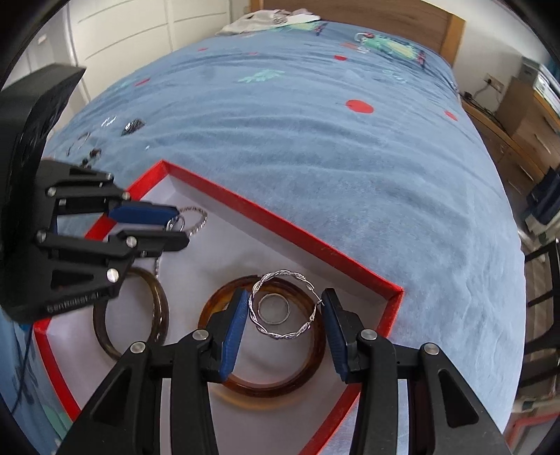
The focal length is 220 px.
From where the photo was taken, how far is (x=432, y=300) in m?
0.122

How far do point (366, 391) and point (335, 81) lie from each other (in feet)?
1.489

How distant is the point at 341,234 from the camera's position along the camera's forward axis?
0.496 feet

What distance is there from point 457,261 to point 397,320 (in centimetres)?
8.3

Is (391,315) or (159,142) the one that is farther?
(159,142)

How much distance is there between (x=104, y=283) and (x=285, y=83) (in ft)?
1.246

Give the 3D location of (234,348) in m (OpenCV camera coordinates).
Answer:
(-0.020, 0.044, 0.076)

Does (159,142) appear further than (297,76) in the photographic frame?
No

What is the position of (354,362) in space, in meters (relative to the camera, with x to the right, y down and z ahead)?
(0.024, 0.043, 0.063)

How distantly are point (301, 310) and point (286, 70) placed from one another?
44.6cm

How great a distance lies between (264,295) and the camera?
5.07 inches

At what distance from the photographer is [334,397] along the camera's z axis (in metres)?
0.095

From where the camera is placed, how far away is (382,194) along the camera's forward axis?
0.171m

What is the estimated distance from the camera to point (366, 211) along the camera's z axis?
16.1 cm

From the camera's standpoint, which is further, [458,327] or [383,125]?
[383,125]

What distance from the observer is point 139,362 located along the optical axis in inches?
2.02

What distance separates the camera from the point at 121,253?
3.73 inches

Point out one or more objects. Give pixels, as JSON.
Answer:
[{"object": "twisted silver hoop", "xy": [284, 305]}]
